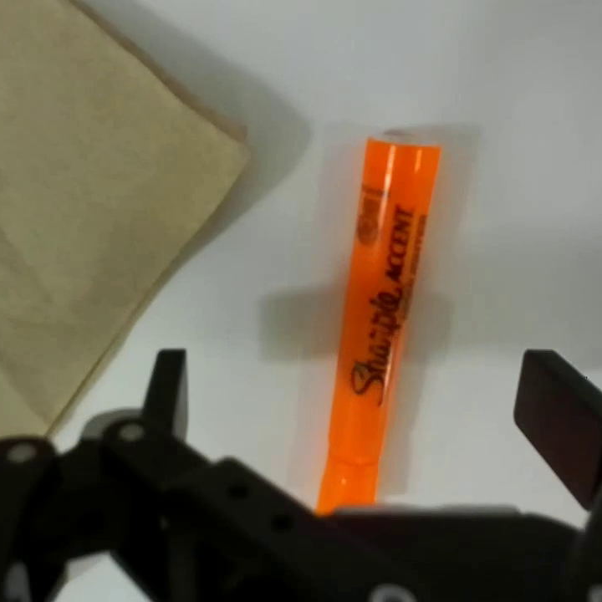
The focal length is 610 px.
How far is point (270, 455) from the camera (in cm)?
19.4
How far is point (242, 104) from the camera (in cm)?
15.7
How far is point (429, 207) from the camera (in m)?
0.15
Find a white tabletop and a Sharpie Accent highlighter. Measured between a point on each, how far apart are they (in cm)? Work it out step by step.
White tabletop: at (599, 151), depth ≈ 15.8 cm
Sharpie Accent highlighter: at (380, 309), depth ≈ 16.1 cm
Difference across the image ≈ 6.9 cm
Depth difference = 16.1 - 15.8 = 0.3 cm
Distance = √(difference across the image² + depth difference²) = √(6.9² + 0.3²) = 6.9 cm
